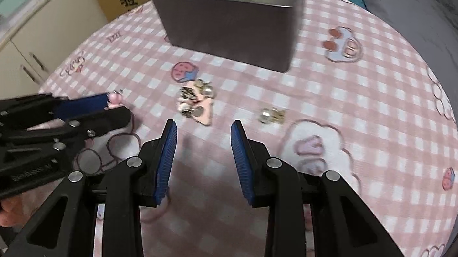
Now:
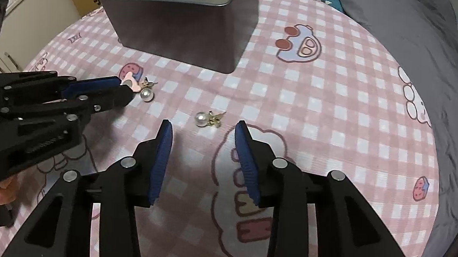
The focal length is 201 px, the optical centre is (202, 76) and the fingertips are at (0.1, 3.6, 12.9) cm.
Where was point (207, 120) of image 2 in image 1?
[271, 116]
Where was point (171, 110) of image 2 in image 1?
[233, 108]
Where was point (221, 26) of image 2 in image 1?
[280, 27]
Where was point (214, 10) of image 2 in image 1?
[275, 11]
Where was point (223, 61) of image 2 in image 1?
[279, 61]
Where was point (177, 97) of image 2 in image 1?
[237, 95]
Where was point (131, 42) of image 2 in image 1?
[182, 41]
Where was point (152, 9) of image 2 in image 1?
[206, 7]
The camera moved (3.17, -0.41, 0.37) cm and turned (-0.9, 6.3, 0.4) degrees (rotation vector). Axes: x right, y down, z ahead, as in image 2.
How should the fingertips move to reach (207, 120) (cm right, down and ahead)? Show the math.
Match in image 1: (271, 116)
Lens distortion: too large to triangulate
Depth by eye ≈ 14.0 cm
Right of the camera = (x - centre x) × depth / focal length = (207 - 202) × 14.0 / 201 = 0.3 cm
Down from the camera = (y - centre y) × depth / focal length = (120 - 76) × 14.0 / 201 = 3.1 cm
Offset = (right, down, depth) - fingertips = (0.3, 3.1, 14.0) - (0.1, 3.6, 12.9) = (0.2, -0.5, 1.1) cm
Would closing now pinch that exact spot? maybe
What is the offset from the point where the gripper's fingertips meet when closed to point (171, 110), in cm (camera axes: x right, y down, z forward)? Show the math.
Match in image 1: (233, 108)
Lens distortion: small
Corrected for the turn = (233, 108) rotated by (0.9, -6.3, -0.4) degrees = (211, 104)
Disparity in x = 211 - 171 = 40 px
Pixels from centre = 211 - 202 = 9 px
Depth = (focal length × move right - pixels from centre × move ahead) / disparity = (201 × 3.17 - 9 × 0.37) / 40 = (637.17 - 3.33) / 40 = 633.84 / 40 = 15.8 cm
Right of the camera = (x - centre x) × depth / focal length = (171 - 202) × 15.8 / 201 = -2.4 cm
Down from the camera = (y - centre y) × depth / focal length = (110 - 76) × 15.8 / 201 = 2.7 cm
Offset = (right, down, depth) - fingertips = (-2.4, 2.7, 15.8) - (0.1, 3.6, 12.9) = (-2.5, -0.9, 2.9) cm
Would closing now pinch that exact spot? no
